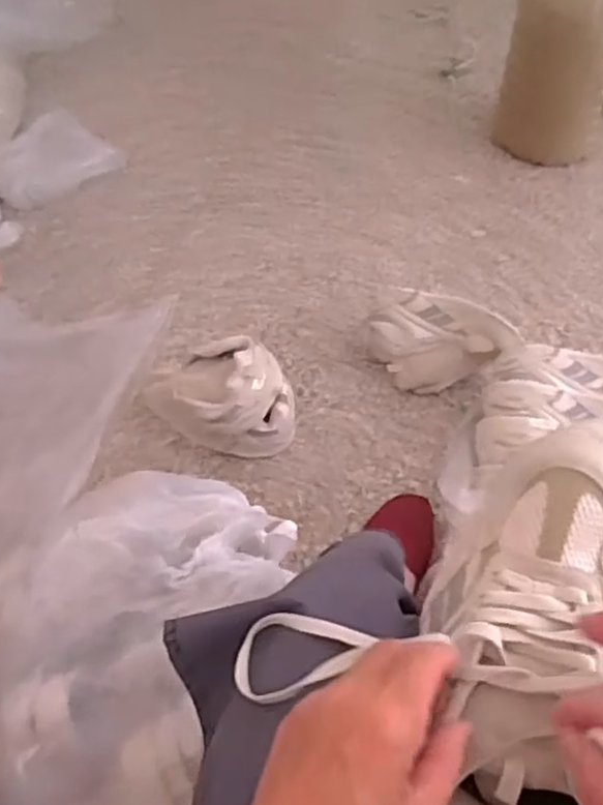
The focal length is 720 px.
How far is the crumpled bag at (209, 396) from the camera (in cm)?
95.2
